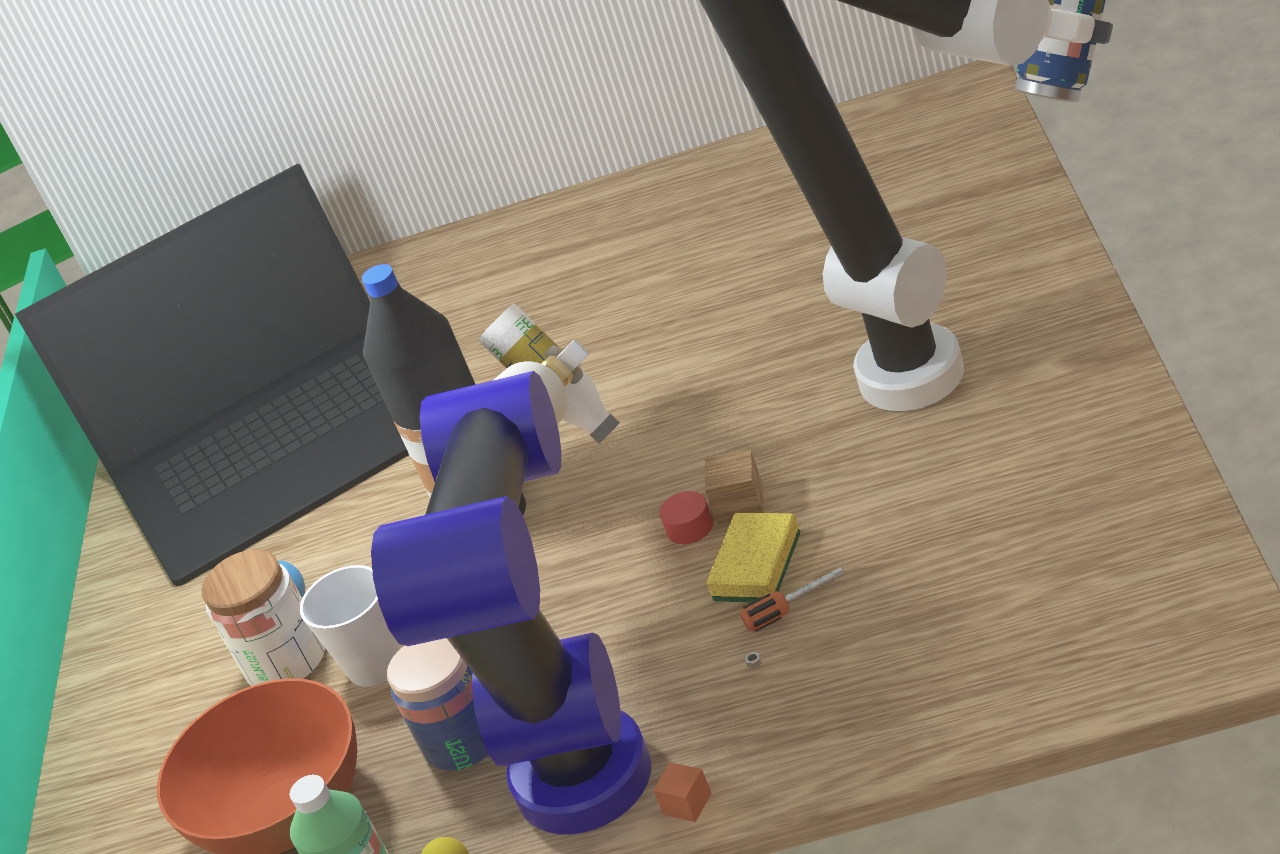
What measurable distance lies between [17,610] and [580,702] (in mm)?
793

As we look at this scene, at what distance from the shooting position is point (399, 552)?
1.543 m

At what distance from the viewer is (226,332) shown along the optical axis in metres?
2.382

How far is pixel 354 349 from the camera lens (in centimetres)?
243.4

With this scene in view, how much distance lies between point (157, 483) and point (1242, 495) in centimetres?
152.0

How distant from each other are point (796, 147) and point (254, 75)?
33.85 inches

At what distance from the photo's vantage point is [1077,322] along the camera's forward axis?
6.914ft

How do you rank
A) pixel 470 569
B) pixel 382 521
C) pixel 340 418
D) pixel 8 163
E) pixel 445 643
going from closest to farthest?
pixel 470 569
pixel 445 643
pixel 382 521
pixel 340 418
pixel 8 163

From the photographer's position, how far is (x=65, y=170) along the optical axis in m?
2.522

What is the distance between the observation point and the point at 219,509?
7.438 feet

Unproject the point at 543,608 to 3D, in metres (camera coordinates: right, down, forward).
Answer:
(-0.093, 0.174, 2.009)

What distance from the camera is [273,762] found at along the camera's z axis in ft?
6.346

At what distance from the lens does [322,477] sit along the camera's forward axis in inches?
88.87

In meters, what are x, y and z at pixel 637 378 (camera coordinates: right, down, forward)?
(-0.003, -0.052, 2.251)

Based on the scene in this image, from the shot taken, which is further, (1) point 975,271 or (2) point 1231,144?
(2) point 1231,144

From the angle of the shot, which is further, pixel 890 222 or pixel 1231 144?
pixel 1231 144

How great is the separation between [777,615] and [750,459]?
18.9cm

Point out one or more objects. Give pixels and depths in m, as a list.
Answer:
- cup (351, 623): 1.929 m
- bowl (255, 764): 1.933 m
